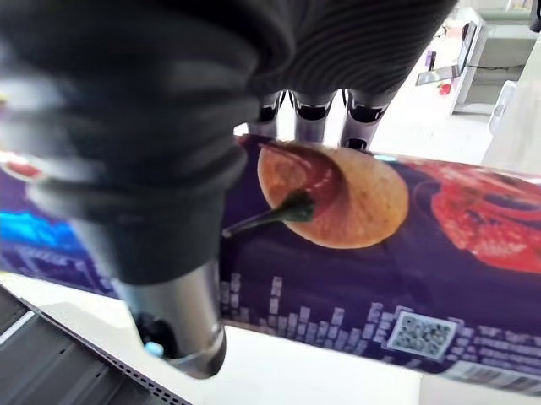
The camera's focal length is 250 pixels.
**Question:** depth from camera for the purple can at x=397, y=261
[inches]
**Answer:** I'd say 3.1 inches.

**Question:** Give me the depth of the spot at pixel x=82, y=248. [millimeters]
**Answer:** Close to 90 millimeters.

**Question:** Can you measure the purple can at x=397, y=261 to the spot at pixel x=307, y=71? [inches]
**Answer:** It comes to 2.5 inches.

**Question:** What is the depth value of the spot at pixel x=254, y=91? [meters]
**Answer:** The depth is 0.069 meters.

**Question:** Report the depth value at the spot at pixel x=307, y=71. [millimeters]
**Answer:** The spot at pixel x=307, y=71 sits about 70 millimeters away.

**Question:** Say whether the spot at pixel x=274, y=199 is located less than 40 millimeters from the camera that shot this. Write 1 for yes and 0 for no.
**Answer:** 0

